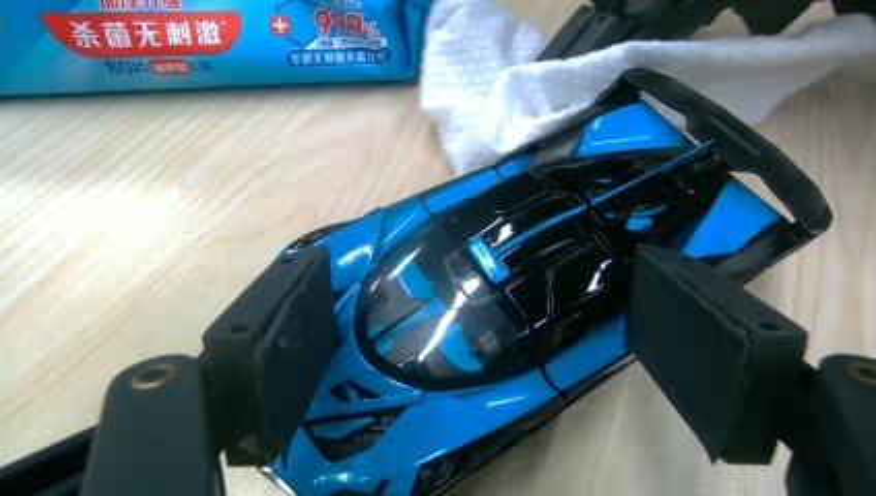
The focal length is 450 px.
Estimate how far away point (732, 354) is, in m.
0.060
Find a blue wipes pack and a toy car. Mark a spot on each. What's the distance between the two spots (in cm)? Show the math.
Blue wipes pack: at (81, 46), depth ~ 15.2 cm
Toy car: at (482, 269), depth ~ 10.1 cm
Gap in the image plane ~ 15.1 cm
Depth gap = 15.2 - 10.1 = 5.1 cm
Straight-line distance = sqrt(gap in the image plane**2 + depth gap**2) = sqrt(15.1**2 + 5.1**2) = 15.9 cm
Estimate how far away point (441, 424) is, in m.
0.090
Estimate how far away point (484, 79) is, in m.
0.157
